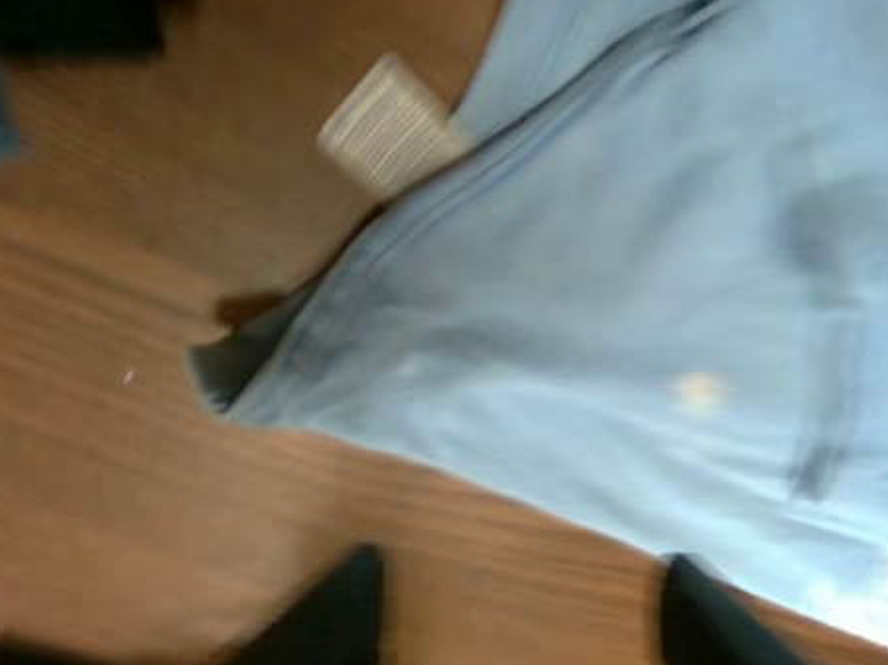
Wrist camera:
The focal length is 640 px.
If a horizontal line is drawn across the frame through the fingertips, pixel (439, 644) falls below it.
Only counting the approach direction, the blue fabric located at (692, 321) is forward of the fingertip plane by 9.9 centimetres.
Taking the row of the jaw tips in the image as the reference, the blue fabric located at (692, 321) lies above it.
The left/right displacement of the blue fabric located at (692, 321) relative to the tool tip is 4.9 centimetres right.
